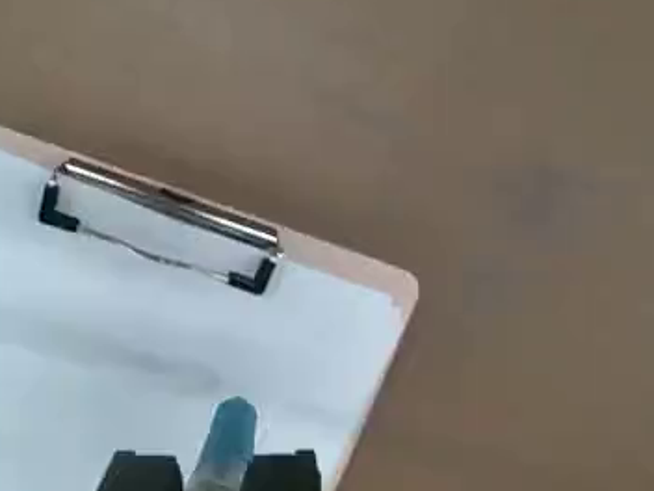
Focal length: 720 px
1. What's the camera depth reading for the surface at (465, 62)? Measure in cm. A rough figure will do.
30
2. Let me check the distance from the surface at (296, 26) to the surface at (536, 465). Measure in cm. A rough figure will do.
23
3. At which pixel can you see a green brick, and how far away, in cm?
Not found.
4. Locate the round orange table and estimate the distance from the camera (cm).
No round orange table in view.
5. Find the metal clip and give the pixel.
(160, 222)
